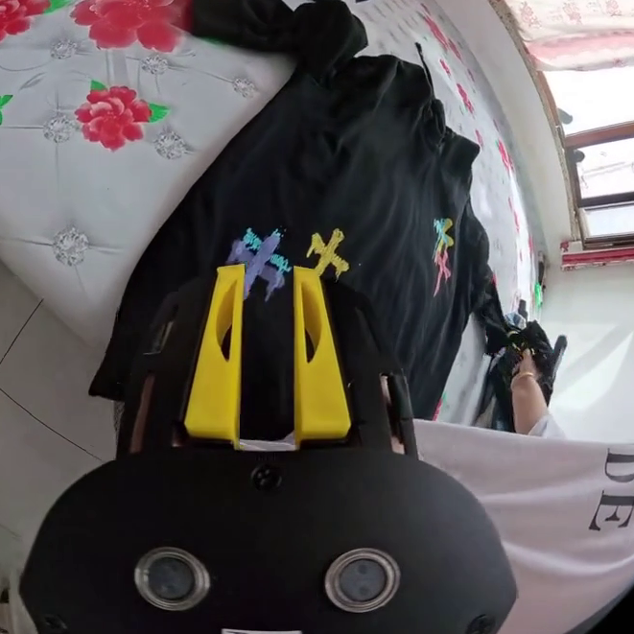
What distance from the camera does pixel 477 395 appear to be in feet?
2.871

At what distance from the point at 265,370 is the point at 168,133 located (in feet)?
0.962

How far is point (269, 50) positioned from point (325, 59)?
8.9 centimetres

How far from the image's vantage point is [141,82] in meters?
0.181

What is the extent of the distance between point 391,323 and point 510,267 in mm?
1111

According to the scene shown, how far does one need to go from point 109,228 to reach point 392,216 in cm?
41.8

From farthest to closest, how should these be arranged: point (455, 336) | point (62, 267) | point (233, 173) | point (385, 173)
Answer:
point (455, 336) > point (385, 173) > point (233, 173) > point (62, 267)

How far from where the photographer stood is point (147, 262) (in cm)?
21.8

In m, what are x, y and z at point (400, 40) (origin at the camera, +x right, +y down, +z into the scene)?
(0.311, -0.833, 0.539)

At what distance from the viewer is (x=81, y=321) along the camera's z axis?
19.2cm

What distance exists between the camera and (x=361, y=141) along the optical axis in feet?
1.240

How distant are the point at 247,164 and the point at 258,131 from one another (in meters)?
0.050

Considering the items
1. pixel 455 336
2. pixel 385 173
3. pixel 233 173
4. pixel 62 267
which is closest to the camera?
pixel 62 267

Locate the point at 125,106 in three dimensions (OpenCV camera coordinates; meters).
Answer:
(-0.199, -0.217, 0.178)

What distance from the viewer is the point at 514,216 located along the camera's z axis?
1.289m

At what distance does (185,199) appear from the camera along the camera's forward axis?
9.30 inches

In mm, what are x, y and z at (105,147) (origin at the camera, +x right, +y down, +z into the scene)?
(-205, -161, 175)

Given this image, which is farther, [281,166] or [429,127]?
[429,127]

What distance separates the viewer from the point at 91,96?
0.150 m

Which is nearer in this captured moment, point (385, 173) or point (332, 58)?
point (332, 58)

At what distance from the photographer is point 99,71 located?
145mm

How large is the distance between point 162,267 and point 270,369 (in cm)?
16.9

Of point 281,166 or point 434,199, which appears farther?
point 434,199
